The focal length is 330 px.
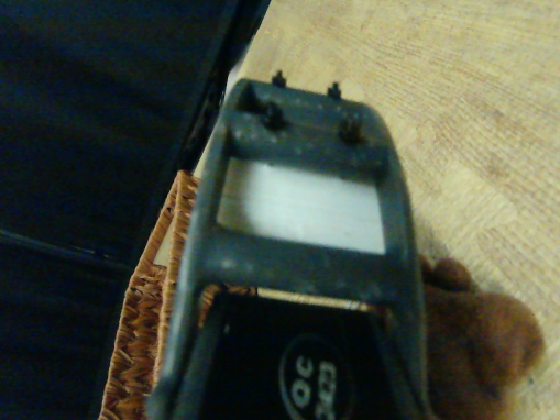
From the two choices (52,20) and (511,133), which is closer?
(511,133)

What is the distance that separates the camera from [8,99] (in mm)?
507

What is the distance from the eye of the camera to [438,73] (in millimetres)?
182

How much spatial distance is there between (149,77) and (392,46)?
47.1cm

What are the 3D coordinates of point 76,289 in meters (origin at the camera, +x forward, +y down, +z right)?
(0.694, 0.160, -0.414)

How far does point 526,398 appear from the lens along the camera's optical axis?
11.8 cm

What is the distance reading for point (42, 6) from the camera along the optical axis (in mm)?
457

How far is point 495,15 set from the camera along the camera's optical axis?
0.160m

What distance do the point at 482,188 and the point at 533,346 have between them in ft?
0.199

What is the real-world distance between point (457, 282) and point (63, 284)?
744 mm

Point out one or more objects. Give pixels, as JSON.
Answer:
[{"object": "brown toy", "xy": [485, 343]}]

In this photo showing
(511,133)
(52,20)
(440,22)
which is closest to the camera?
(511,133)

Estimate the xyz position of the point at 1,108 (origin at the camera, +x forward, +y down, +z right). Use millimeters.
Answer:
(511, -159, -441)

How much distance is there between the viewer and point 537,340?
0.119 m

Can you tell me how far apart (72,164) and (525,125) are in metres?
0.662

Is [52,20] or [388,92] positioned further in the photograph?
[52,20]

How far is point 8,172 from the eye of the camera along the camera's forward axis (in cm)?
56.3

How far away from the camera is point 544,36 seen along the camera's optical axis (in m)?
0.138
